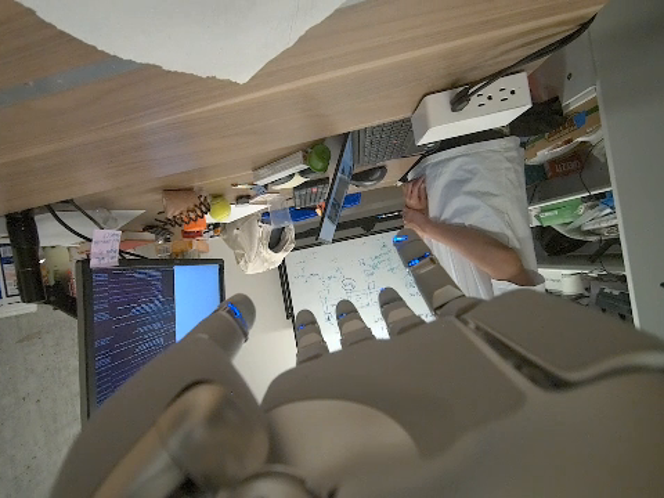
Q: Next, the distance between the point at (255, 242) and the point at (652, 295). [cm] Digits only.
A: 150.3
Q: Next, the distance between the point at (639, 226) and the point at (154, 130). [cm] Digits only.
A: 151.5
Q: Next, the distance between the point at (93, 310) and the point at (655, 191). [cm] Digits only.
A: 172.6
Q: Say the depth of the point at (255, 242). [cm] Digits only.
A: 143.8
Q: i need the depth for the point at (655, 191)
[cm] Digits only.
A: 117.6
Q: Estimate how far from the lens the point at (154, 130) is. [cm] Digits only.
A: 36.7
